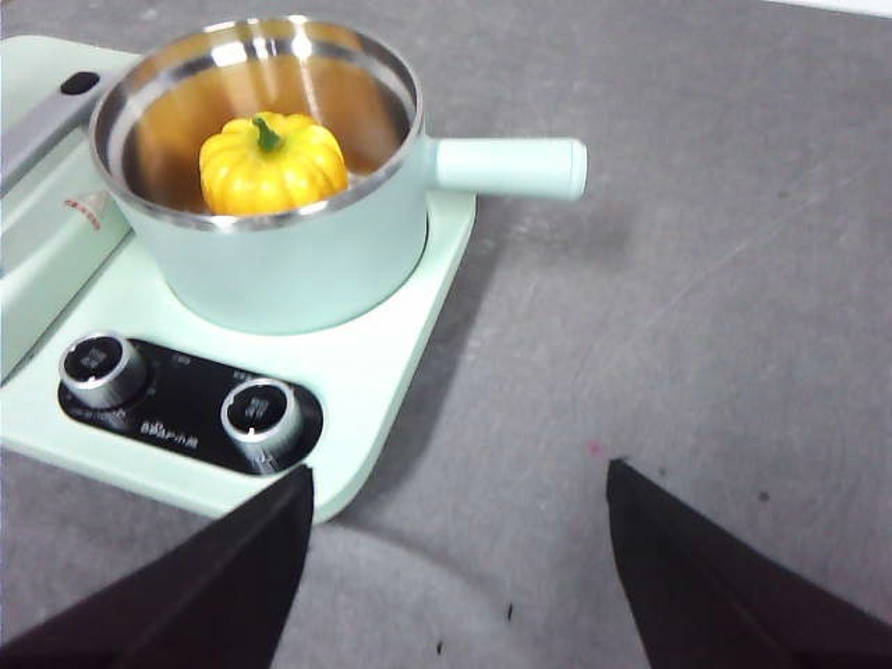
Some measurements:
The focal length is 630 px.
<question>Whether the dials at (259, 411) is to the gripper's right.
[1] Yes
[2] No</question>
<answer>2</answer>
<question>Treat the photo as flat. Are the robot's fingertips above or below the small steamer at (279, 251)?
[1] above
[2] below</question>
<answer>2</answer>
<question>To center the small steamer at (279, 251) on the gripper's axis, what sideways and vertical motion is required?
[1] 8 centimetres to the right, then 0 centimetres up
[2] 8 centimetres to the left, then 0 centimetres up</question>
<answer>2</answer>
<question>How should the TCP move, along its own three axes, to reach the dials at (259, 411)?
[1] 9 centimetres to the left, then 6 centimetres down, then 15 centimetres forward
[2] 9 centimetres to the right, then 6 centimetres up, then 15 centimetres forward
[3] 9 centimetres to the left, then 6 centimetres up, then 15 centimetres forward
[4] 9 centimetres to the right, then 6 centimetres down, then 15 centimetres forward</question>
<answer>1</answer>
